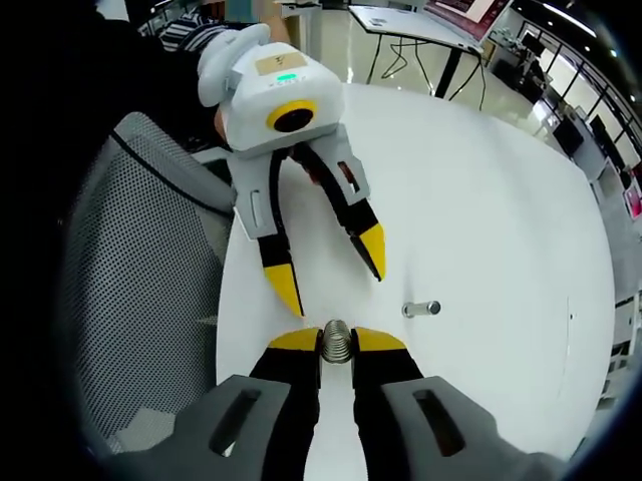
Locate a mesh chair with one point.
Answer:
(130, 272)

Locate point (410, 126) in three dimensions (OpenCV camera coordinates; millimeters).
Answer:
(139, -189, 304)

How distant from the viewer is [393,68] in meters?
0.675

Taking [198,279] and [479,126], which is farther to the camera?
[479,126]

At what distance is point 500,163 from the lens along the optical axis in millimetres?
284

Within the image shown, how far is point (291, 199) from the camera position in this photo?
0.249 meters

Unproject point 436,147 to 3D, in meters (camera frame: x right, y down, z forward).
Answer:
(0.174, -0.146, 0.287)

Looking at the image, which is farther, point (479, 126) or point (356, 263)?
point (479, 126)

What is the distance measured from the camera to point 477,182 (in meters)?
0.264

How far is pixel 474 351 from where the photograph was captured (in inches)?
6.97

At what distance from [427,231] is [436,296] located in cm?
7.6

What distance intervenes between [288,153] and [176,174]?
120 millimetres

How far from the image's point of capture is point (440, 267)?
0.217 m

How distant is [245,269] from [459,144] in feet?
1.262

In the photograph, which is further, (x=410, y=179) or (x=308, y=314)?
(x=410, y=179)

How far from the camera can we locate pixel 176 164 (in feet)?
0.533

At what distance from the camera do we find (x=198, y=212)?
20.1 centimetres

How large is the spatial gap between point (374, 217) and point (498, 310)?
210mm
